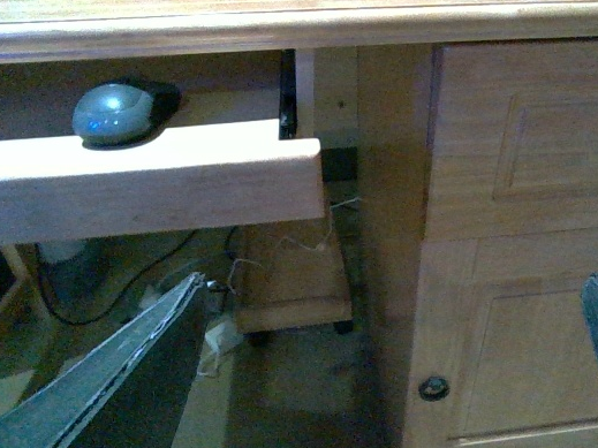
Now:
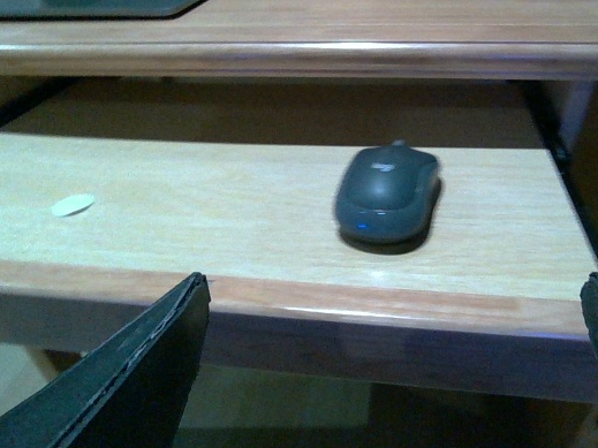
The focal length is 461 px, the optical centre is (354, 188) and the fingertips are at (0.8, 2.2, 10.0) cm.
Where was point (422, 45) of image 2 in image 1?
[122, 21]
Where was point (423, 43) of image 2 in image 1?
[124, 19]
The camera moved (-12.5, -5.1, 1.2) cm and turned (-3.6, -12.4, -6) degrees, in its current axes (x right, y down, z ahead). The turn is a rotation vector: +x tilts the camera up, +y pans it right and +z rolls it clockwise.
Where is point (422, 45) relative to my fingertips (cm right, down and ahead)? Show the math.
In image 1: (122, 21)
Lens distortion: small
With the camera's turn undone = (122, 21) rotated by (3.6, 12.4, 6) degrees = (251, -16)
Disparity in x = 251 - 422 = -171 px
Pixels from centre = 251 - 354 = -103 px
Depth = (focal length × move right - pixels from centre × move ahead) / disparity = (461 × (-12.5) - (-103) × 1.2) / (-171) = (-5762.5 - (-123.6)) / (-171) = -5638.9 / (-171) = 33.0 cm
Right of the camera = (x - centre x) × depth / focal length = (422 - 354) × 33.0 / 461 = 4.9 cm
Down from the camera = (y - centre y) × depth / focal length = (45 - 188) × 33.0 / 461 = -10.2 cm
From the fingertips = (right, down, depth) - fingertips = (4.9, -10.2, 33.0) - (0.8, 2.2, 10.0) = (4.1, -12.4, 23.0) cm
Between the fingers? no
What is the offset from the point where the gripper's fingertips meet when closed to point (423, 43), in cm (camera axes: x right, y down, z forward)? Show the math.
In image 1: (124, 19)
Lens distortion: small
With the camera's turn undone = (124, 19) rotated by (3.6, 12.4, 6) degrees = (253, -18)
Disparity in x = 253 - 423 = -170 px
Pixels from centre = 253 - 354 = -101 px
Depth = (focal length × move right - pixels from centre × move ahead) / disparity = (461 × (-12.5) - (-101) × 1.2) / (-170) = (-5762.5 - (-121.2)) / (-170) = -5641.3 / (-170) = 33.2 cm
Right of the camera ≈ 5.0 cm
Down from the camera ≈ -10.6 cm
From the fingertips = (right, down, depth) - fingertips = (5.0, -10.6, 33.2) - (0.8, 2.2, 10.0) = (4.2, -12.8, 23.2) cm
Between the fingers? no
